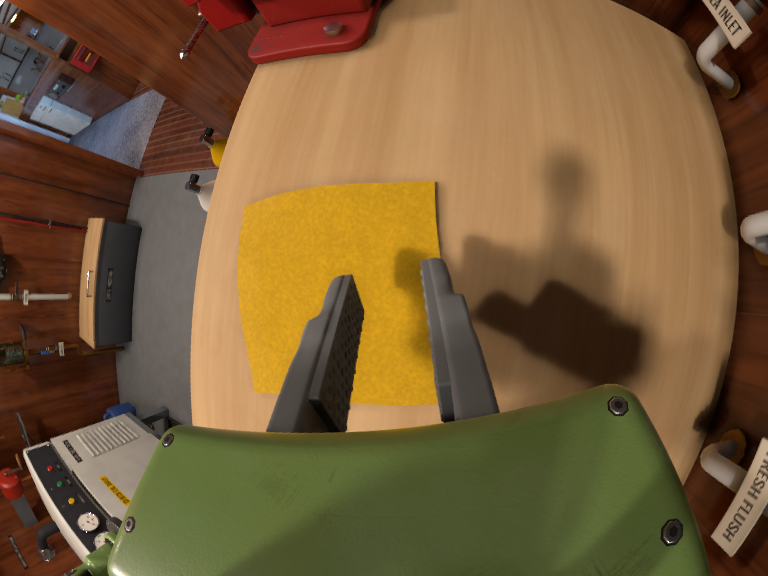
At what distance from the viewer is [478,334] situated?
18.1 cm

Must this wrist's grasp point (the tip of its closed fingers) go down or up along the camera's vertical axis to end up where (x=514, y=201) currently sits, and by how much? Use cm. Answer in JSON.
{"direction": "up", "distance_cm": 5.2}

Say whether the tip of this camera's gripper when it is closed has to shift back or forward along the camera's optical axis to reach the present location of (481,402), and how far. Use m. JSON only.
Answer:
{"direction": "back", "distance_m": 0.087}

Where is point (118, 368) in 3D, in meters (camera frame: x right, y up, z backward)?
(-1.900, -0.576, -1.405)

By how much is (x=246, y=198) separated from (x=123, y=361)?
213.5 centimetres

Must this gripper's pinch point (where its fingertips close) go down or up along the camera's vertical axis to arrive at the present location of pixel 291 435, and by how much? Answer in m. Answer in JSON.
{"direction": "down", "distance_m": 0.036}

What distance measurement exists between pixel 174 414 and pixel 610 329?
1.935 metres

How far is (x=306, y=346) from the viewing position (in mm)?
92

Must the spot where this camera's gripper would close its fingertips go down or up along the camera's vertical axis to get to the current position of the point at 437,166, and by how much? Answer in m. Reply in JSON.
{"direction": "up", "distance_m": 0.077}

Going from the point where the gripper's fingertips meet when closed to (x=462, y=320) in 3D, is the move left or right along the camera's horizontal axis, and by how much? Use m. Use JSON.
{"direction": "right", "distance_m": 0.020}

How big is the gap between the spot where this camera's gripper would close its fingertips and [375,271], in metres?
0.045

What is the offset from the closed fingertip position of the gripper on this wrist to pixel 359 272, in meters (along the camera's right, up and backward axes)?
(-0.020, 0.003, -0.045)

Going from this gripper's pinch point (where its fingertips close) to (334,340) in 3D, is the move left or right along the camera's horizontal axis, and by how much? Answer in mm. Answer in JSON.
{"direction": "left", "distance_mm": 20}

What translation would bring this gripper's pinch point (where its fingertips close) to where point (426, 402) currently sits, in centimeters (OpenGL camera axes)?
(2.4, -8.3, -3.5)

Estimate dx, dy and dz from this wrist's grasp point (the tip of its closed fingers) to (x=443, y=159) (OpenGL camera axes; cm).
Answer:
(3.8, 8.2, -4.0)

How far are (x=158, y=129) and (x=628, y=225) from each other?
236.6cm

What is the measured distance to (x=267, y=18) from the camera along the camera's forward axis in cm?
18.5

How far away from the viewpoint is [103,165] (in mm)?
1076

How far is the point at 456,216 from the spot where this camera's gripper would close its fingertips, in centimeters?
7.1

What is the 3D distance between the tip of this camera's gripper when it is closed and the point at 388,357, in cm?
6.7
